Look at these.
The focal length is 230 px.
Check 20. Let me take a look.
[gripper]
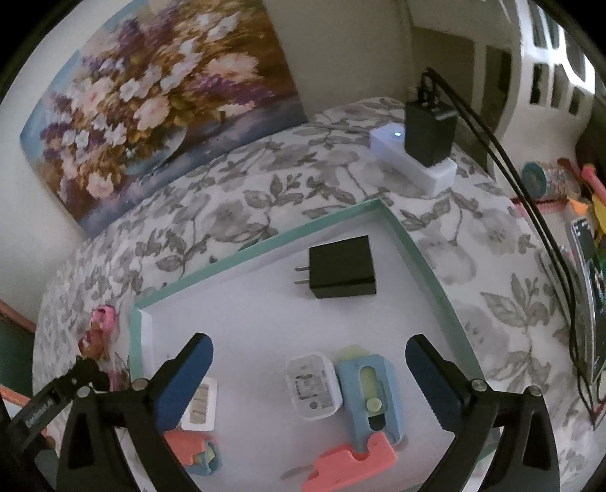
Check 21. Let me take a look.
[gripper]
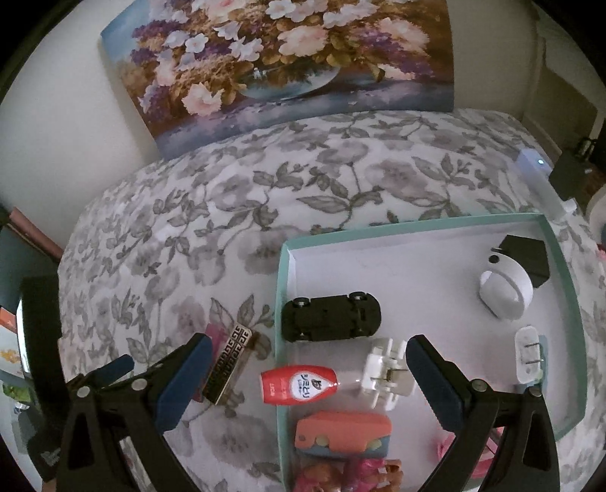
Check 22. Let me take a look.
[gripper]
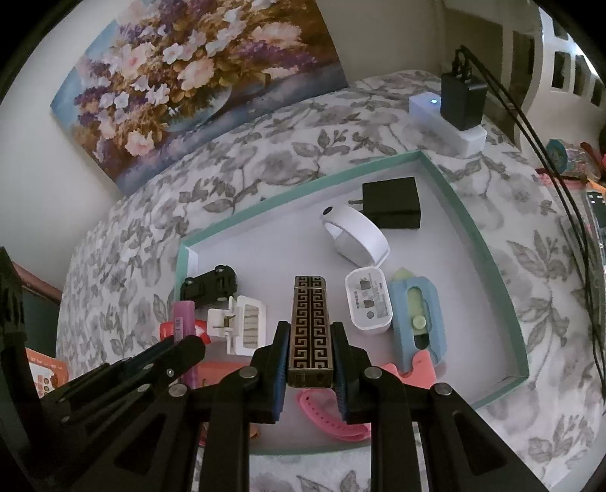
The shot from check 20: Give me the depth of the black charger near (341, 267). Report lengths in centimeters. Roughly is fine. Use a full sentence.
The image puts the black charger near (341, 267) at a depth of 18 centimeters.
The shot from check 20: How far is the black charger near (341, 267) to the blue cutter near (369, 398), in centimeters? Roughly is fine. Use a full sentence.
The black charger near (341, 267) and the blue cutter near (369, 398) sit about 10 centimeters from each other.
